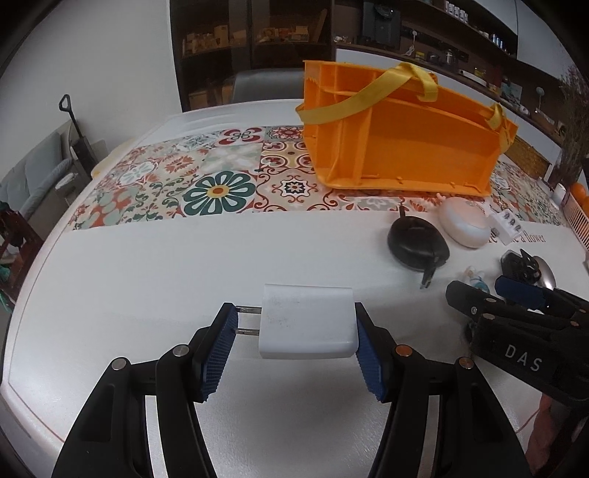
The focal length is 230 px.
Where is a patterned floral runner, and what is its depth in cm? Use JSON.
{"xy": [258, 168], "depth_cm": 29.3}
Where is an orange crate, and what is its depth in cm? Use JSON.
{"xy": [442, 141], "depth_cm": 20.2}
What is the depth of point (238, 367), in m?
0.130
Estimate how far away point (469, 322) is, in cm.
13.7
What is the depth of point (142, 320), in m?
0.147
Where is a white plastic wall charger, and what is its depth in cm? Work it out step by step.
Position in the image: (303, 321)
Opposite edges: (260, 321), (356, 325)
Apparent span = sqrt((356 - 260)^2 + (325 - 321)^2) = 96 px
True span: about 4.4 cm
Distance from the camera = focal length * true span / apparent span = 230 * 4.4 / 96 = 10.5 cm
